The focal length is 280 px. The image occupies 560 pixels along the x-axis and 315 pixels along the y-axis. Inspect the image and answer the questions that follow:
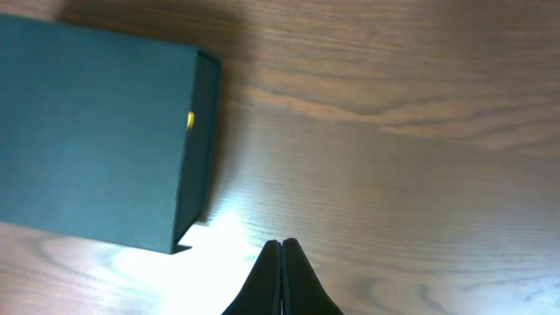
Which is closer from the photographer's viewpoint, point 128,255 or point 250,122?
point 250,122

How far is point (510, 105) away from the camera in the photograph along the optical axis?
306mm

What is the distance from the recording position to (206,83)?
26.8 centimetres

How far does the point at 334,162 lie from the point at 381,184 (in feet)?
0.198

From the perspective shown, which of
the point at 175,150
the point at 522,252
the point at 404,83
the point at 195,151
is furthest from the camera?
the point at 522,252

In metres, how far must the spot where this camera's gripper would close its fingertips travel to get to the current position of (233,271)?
0.294

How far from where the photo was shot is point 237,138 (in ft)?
1.076

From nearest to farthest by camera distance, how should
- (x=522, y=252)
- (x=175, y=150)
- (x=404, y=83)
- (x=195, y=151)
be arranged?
(x=175, y=150) → (x=195, y=151) → (x=404, y=83) → (x=522, y=252)

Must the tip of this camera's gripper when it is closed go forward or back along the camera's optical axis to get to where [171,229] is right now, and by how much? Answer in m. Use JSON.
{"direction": "forward", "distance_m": 0.165}

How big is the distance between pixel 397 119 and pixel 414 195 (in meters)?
0.092

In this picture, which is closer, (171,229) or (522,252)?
(171,229)

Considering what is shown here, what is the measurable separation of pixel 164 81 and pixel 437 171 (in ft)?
0.990

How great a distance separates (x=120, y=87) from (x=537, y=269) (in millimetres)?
498

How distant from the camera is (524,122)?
0.309 m

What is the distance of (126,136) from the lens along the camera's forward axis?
0.247 meters

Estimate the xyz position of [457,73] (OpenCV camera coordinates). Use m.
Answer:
(0.194, -0.088, 0.303)

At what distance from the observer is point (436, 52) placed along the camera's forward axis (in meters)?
0.300

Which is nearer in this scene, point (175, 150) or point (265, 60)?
point (175, 150)

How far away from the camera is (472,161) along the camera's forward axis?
0.320m

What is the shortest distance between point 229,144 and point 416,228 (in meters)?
0.243

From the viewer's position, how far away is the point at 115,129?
0.808 ft

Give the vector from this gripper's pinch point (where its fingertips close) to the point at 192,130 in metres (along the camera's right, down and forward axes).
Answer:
(-0.075, -0.058, 0.160)

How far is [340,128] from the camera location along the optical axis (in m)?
0.320

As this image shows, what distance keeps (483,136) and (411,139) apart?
0.079 metres

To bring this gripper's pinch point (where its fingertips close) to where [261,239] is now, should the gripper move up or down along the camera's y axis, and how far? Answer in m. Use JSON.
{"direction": "down", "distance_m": 0.068}

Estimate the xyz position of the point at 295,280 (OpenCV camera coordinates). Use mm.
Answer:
(4, 29, 65)

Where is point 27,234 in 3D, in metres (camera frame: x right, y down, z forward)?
(-0.325, 0.103, 0.366)
